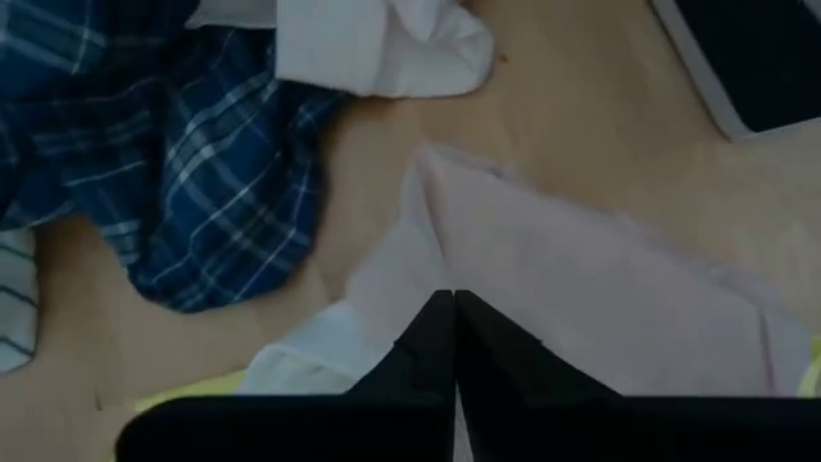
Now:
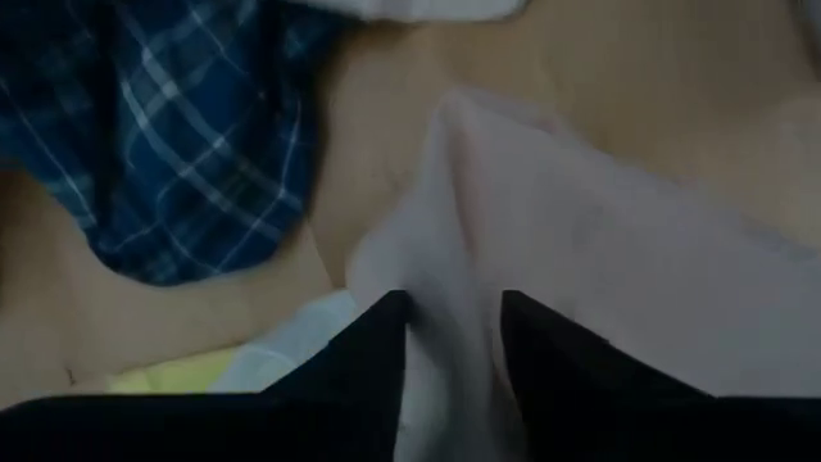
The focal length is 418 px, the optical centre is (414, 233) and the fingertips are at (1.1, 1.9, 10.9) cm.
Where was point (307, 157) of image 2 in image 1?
[313, 203]
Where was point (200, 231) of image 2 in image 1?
[225, 263]
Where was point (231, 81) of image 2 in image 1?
[255, 144]
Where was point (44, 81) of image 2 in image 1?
[111, 146]
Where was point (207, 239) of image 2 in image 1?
[230, 269]
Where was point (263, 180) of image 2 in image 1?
[277, 222]
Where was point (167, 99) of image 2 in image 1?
[204, 158]
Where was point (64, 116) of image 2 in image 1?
[123, 173]
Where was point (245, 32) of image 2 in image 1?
[267, 108]
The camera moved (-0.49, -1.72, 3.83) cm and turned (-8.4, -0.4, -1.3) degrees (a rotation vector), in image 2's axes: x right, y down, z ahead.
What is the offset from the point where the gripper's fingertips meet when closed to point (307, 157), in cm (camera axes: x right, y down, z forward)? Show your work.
Same point in image 1: (313, 203)
Lens distortion: small
Corrected for the turn = (313, 203) rotated by (8.4, 0.4, 1.3) degrees = (315, 138)
Shift in y = 138 - 157 = -19 px
Pixels from centre = 138 - 233 = -95 px
Depth = (focal length * move down - pixels from centre * move ahead) / shift = (418 * (-1.72) - (-95) * 3.83) / (-19) = (-718.96 - (-363.85)) / (-19) = -355.11 / (-19) = 18.7 cm
Right of the camera = (x - centre x) * depth / focal length = (307 - 414) * 18.7 / 418 = -4.8 cm
Down from the camera = (y - centre y) * depth / focal length = (157 - 233) * 18.7 / 418 = -3.4 cm
From the fingertips = (right, down, depth) - fingertips = (-4.8, -3.4, 18.7) - (1.1, 1.9, 10.9) = (-5.9, -5.3, 7.8) cm
Between the fingers? no
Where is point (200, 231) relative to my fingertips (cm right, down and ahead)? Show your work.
Same point in image 1: (225, 263)
Lens distortion: small
Corrected for the turn = (225, 263) rotated by (8.4, 0.4, 1.3) degrees = (228, 197)
Shift in y = 197 - 231 = -34 px
Pixels from centre = 197 - 233 = -36 px
Depth = (focal length * move down - pixels from centre * move ahead) / shift = (418 * (-1.72) - (-36) * 3.83) / (-34) = (-718.96 - (-137.88)) / (-34) = -581.08 / (-34) = 17.1 cm
Right of the camera = (x - centre x) * depth / focal length = (200 - 414) * 17.1 / 418 = -8.8 cm
Down from the camera = (y - centre y) * depth / focal length = (231 - 233) * 17.1 / 418 = -0.1 cm
From the fingertips = (right, down, depth) - fingertips = (-8.8, -0.1, 17.1) - (1.1, 1.9, 10.9) = (-9.9, -2.0, 6.2) cm
Between the fingers? no
